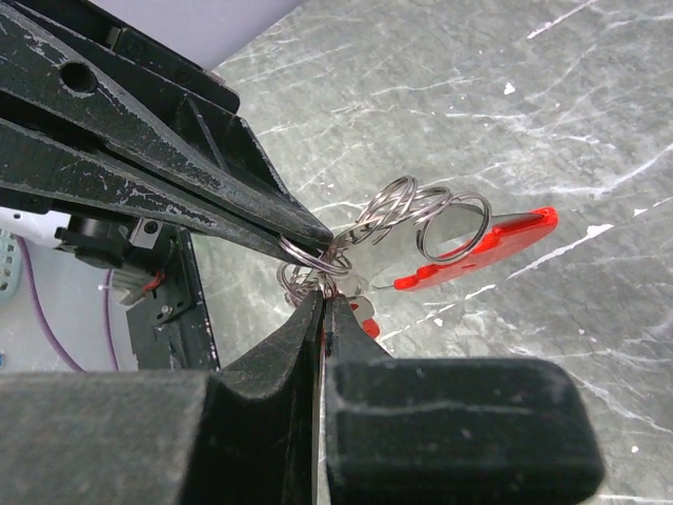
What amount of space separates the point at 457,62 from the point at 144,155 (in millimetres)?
450

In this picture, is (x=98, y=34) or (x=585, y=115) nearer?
(x=98, y=34)

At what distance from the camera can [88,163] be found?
116 millimetres

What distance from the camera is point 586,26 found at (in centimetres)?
42.7

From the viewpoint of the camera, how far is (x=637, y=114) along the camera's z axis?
38.3 cm

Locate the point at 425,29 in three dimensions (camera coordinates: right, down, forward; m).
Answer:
(0.101, -0.272, 0.510)

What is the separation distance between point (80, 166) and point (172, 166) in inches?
1.02

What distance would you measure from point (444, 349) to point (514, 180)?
7.14 inches

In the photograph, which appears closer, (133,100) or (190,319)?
(133,100)

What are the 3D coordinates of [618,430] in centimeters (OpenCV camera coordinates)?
(21.6, 14.2, 32.1)

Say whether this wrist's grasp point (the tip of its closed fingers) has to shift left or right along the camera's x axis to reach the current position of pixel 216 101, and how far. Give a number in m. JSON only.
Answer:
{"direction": "left", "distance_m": 0.049}

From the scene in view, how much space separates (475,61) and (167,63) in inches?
16.15

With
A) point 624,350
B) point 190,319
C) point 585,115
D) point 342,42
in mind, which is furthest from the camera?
point 342,42

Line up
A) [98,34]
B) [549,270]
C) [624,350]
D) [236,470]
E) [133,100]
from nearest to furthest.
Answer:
[236,470] < [133,100] < [98,34] < [624,350] < [549,270]

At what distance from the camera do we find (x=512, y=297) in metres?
0.381

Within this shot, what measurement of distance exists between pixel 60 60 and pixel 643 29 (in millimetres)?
501

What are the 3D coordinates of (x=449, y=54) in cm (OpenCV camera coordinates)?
(12.4, -23.1, 48.5)

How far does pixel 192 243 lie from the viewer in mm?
564

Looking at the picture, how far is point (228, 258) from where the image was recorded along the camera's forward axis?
0.531m

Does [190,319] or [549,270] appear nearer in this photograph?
[549,270]

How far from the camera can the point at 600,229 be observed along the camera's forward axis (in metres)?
0.367

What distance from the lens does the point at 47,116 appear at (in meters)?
0.114

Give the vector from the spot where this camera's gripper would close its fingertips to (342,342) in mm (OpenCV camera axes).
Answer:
(3, 4, -56)

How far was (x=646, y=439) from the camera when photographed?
31.3cm

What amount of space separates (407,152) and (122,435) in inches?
18.31

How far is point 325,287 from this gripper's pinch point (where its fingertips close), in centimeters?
0.6

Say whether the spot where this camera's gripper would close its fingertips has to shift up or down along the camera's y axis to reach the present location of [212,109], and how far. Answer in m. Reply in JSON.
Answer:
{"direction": "up", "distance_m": 0.071}
